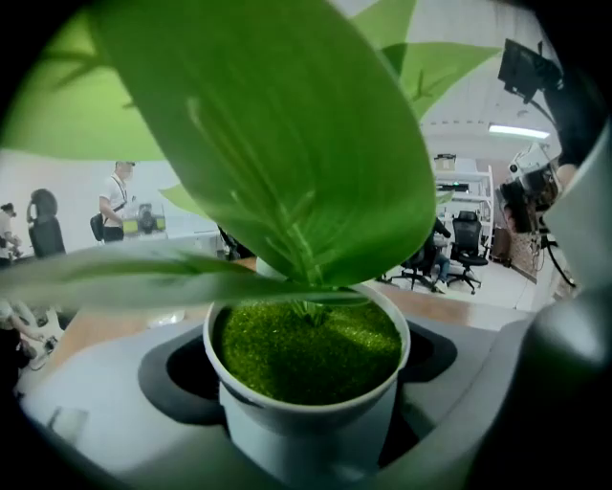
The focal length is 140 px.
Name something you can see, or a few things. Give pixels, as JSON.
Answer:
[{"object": "small white pot", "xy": [306, 421]}]

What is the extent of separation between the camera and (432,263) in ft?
4.712

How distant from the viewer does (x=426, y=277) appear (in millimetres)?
1715

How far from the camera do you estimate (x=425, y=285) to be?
1.607 metres

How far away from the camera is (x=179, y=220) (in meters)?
1.456
